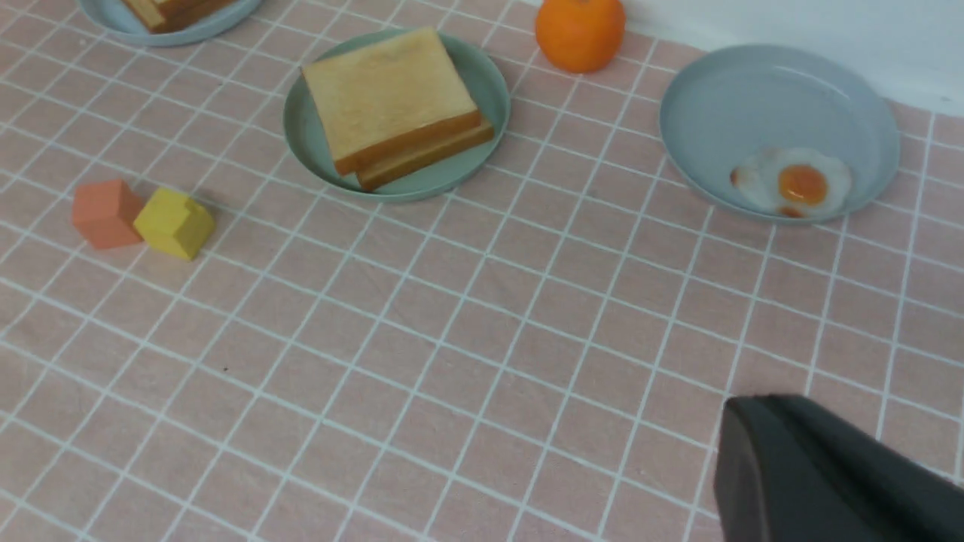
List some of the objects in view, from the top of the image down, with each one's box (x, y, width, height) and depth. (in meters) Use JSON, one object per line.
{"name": "bread slice", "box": [303, 27, 179, 148], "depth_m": 0.533}
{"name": "green plate", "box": [283, 29, 228, 173], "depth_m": 0.574}
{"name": "blue-gray plate", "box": [659, 45, 241, 178], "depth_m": 0.580}
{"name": "bread slice", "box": [356, 118, 138, 74], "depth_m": 0.541}
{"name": "fried egg", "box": [731, 148, 122, 70], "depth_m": 0.527}
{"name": "red block", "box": [72, 179, 71, 70], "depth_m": 0.496}
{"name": "yellow block", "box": [134, 187, 81, 73], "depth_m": 0.492}

